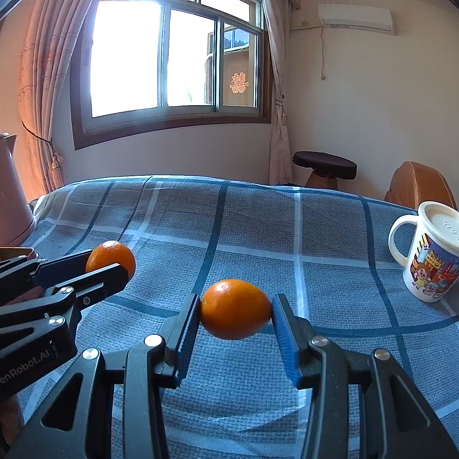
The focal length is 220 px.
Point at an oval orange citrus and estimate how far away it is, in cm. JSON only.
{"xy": [234, 308], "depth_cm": 10.6}
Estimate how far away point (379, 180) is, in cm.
178.5
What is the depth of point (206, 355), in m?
0.154
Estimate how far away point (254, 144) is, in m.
1.955
